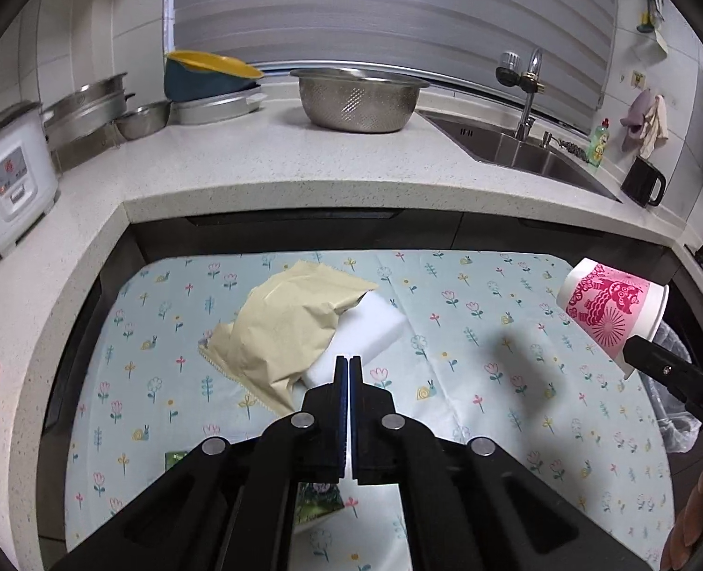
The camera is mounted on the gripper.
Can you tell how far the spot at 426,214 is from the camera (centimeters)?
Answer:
I'd say 39.4 cm.
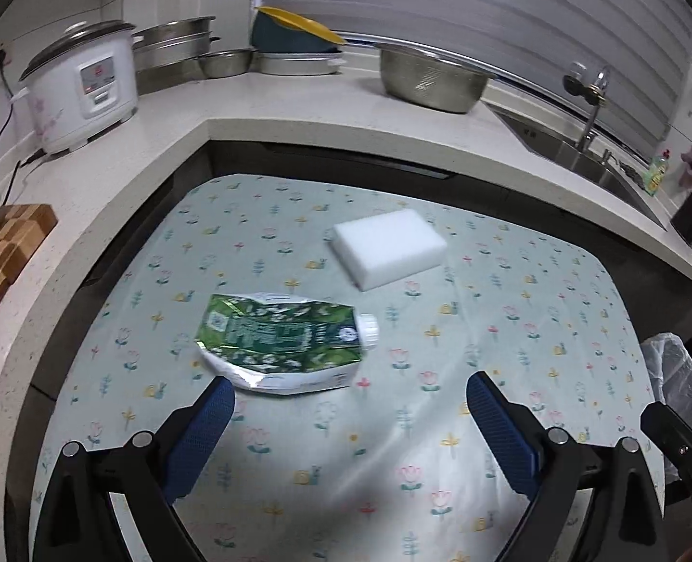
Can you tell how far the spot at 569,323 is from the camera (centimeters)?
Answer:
I'd say 27.2 cm.
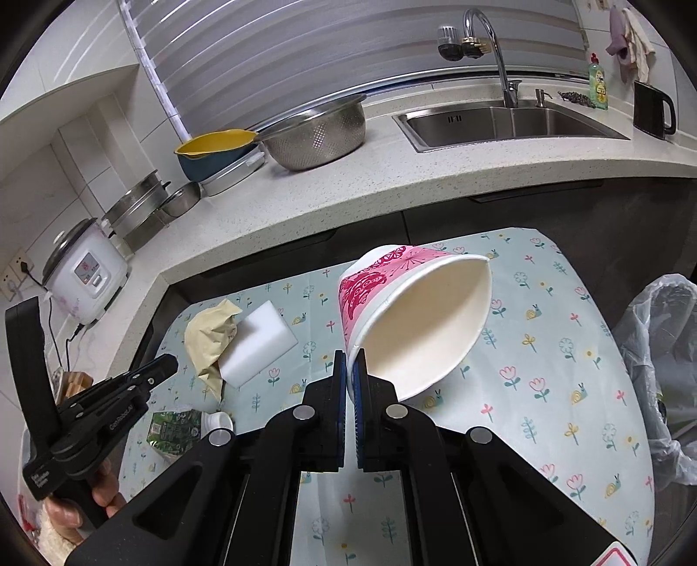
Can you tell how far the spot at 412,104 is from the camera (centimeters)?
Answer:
I'd say 69.6 cm.
